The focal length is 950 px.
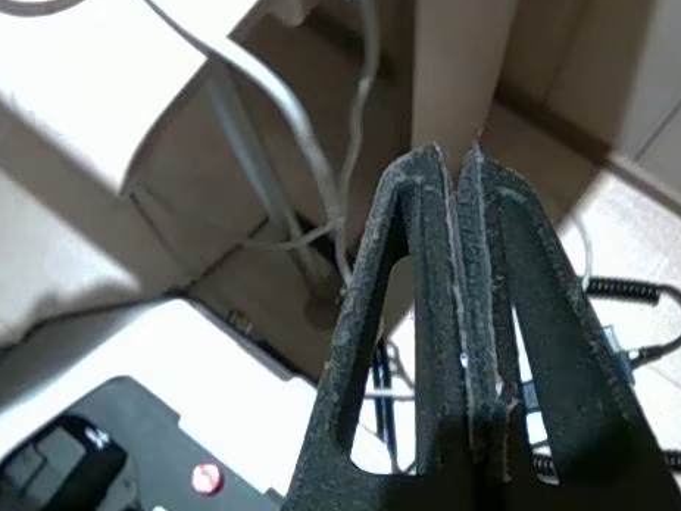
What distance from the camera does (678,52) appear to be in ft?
2.63

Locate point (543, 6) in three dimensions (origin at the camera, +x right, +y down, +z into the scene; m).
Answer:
(0.193, -0.237, 0.897)

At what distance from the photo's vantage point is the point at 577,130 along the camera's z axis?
3.516 ft

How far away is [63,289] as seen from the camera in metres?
1.19

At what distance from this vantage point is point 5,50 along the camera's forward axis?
42.1 centimetres

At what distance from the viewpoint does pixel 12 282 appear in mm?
1204

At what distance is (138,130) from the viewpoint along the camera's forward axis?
407mm

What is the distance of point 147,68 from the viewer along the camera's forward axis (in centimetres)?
41.2

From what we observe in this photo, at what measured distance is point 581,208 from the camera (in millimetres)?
1106

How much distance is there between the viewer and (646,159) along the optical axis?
1015 millimetres
